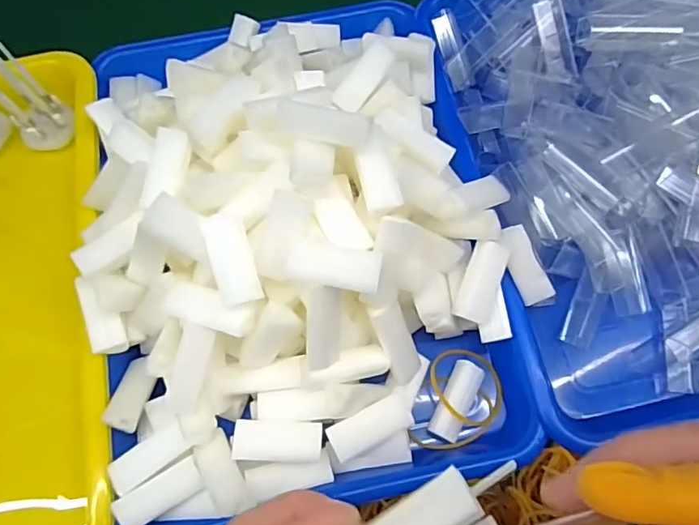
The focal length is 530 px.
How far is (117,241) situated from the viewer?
29.9 centimetres

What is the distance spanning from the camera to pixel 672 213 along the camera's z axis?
0.310 m

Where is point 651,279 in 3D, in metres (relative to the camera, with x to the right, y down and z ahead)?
(0.185, 0.011, 0.319)

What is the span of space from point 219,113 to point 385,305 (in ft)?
0.450

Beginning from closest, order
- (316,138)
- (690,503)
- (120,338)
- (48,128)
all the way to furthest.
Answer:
(690,503) < (316,138) < (120,338) < (48,128)

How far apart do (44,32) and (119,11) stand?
0.213 m

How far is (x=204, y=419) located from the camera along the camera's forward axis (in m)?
0.277

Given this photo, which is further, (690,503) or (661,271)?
(661,271)

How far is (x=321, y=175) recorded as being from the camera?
263 millimetres

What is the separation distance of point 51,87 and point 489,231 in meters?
0.313

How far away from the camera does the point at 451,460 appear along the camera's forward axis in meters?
0.300

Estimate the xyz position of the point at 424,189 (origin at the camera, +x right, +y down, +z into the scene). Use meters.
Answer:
(0.041, -0.039, 0.287)

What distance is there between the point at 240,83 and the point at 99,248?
0.390ft

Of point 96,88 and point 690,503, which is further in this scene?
point 96,88

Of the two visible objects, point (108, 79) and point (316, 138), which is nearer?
point (316, 138)

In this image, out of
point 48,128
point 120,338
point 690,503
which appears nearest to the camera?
point 690,503

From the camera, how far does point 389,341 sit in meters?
0.287

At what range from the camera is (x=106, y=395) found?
29.9 cm

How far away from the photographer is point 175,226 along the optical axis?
0.267m

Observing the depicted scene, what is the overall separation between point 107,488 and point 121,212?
145 mm

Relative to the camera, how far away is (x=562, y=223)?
1.079ft

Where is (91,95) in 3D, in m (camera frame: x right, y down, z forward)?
(-0.177, -0.115, 0.378)
